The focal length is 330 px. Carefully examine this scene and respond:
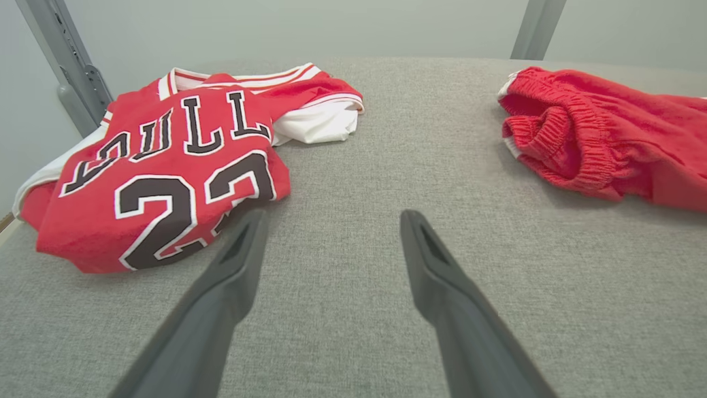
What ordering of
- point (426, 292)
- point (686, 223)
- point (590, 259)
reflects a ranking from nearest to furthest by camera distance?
point (426, 292) → point (590, 259) → point (686, 223)

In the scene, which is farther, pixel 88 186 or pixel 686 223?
pixel 686 223

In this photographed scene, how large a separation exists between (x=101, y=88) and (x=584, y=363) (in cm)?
99.6

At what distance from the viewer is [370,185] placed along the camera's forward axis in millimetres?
247

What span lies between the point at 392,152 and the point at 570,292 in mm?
151

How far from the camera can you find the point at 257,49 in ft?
2.385

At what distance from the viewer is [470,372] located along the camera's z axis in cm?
6.4

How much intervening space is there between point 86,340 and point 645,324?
0.307 metres

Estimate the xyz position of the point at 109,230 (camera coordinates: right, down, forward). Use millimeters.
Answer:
(-126, 16, 158)

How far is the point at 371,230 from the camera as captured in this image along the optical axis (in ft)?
0.720

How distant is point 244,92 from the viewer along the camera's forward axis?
244 mm

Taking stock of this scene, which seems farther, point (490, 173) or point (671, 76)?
point (671, 76)

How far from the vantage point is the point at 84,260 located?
16.1 cm

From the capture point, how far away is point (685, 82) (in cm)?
40.6

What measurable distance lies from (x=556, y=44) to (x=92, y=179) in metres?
0.867

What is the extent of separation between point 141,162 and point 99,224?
0.143ft

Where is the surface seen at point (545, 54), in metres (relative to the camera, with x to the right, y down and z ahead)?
(0.416, -0.314, 0.748)

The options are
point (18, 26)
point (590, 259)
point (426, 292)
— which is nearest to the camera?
point (426, 292)

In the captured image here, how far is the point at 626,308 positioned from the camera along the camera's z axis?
19.2 centimetres

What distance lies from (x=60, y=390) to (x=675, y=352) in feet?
1.055

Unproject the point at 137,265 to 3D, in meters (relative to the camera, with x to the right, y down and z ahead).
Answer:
(-0.125, 0.039, 0.179)

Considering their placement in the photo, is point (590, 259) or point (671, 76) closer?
point (590, 259)

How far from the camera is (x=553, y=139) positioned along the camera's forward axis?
0.735ft
